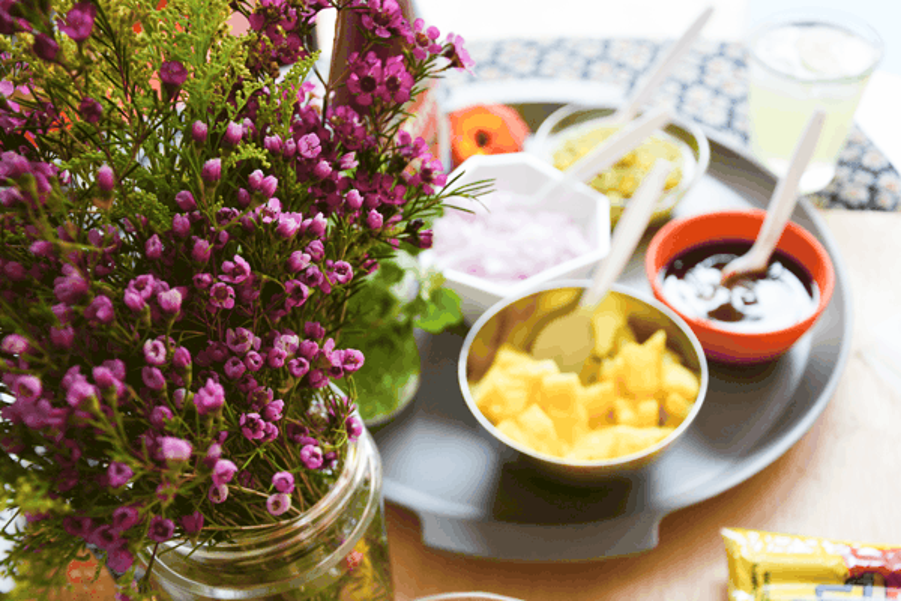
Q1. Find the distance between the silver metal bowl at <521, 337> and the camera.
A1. ~59.3cm

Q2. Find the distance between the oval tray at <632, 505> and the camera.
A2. ~53.3cm

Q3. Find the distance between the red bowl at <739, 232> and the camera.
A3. ~63.7cm

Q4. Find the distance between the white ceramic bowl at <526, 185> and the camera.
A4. ~70.1cm

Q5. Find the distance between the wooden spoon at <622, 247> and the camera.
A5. ~58.7cm

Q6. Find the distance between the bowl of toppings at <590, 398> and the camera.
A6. ~53.9cm

